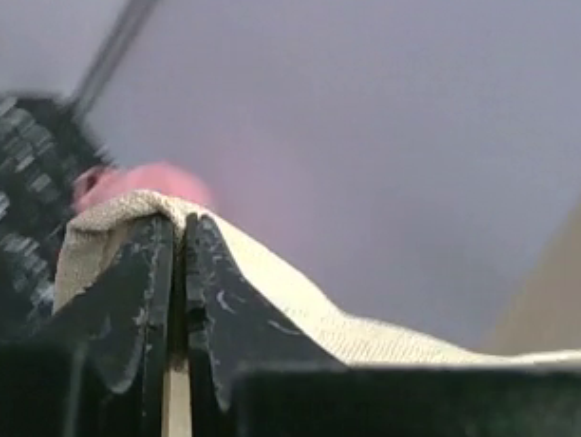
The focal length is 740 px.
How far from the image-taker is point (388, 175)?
95.2 cm

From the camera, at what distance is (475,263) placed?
916 mm

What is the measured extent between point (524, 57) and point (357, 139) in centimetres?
22.3

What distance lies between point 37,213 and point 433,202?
1.608 feet

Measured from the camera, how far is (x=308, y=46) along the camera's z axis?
0.975 metres

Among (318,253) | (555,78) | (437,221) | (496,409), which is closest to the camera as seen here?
(496,409)

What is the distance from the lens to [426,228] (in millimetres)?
938

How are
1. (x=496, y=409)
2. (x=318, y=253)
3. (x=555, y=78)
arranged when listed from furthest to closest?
(x=318, y=253) > (x=555, y=78) > (x=496, y=409)

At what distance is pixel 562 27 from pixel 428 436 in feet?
2.823

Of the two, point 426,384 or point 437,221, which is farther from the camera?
point 437,221

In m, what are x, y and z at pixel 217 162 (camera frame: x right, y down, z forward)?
(-0.108, -0.082, 1.074)

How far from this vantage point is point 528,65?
0.846 meters

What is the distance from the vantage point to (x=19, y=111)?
1.033 metres

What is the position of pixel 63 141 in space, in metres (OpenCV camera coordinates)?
(-0.331, -0.111, 1.046)

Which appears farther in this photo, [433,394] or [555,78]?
[555,78]

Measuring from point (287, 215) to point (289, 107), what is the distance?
14.8 cm

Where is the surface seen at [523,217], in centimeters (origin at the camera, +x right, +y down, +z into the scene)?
(26.0, -0.4, 88.1)

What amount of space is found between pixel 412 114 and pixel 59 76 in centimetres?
55.4

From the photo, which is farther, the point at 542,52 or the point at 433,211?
the point at 433,211

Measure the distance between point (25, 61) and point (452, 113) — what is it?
603mm

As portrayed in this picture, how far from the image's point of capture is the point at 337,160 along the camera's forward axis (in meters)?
0.982

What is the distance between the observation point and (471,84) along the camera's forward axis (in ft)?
2.887

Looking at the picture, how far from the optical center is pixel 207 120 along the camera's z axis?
1.071m
